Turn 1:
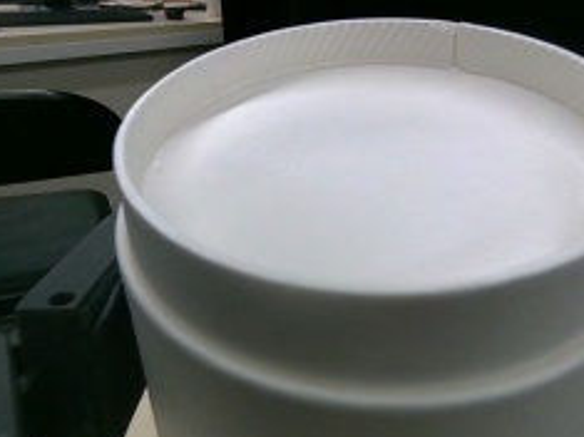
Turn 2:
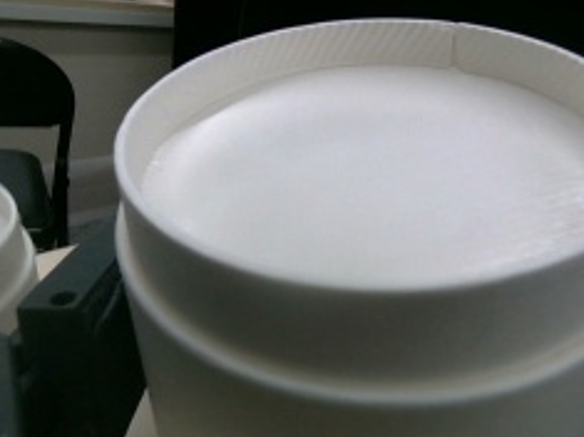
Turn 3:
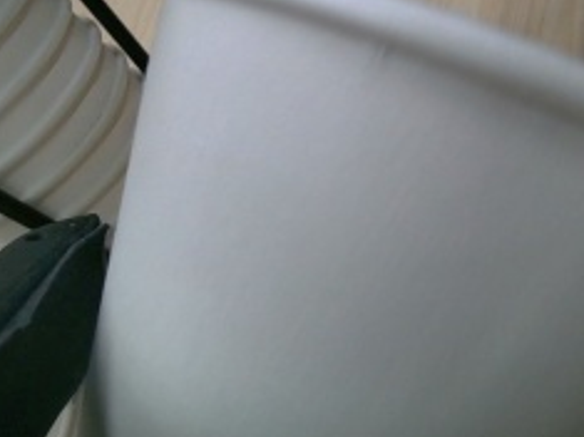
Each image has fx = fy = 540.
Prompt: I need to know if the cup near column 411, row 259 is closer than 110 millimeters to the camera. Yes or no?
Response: yes

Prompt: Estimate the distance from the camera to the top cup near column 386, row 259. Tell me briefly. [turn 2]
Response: 66 millimeters.

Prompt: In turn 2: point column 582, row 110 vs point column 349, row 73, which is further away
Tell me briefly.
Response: Point column 349, row 73 sits farther back.

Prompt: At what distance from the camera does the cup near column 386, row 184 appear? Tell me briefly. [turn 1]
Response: Somewhere near 77 millimeters.

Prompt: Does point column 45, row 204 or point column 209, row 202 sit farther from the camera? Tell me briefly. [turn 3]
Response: Farther: point column 45, row 204

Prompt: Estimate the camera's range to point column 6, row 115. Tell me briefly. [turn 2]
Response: About 918 millimeters from the camera.

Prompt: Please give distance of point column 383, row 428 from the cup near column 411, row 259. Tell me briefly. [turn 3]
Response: That's roughly 19 millimeters.

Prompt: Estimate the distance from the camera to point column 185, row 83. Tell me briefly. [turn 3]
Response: It's about 66 millimeters away.

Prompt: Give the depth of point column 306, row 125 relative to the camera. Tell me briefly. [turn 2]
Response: Estimated at 90 millimeters.

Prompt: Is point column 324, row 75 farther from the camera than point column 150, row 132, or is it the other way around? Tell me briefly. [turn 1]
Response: Point column 324, row 75, by depth.

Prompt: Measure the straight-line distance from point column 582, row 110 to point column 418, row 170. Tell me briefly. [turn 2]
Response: Close to 30 millimeters.

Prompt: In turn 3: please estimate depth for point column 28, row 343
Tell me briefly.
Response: The camera is 69 millimeters from point column 28, row 343.

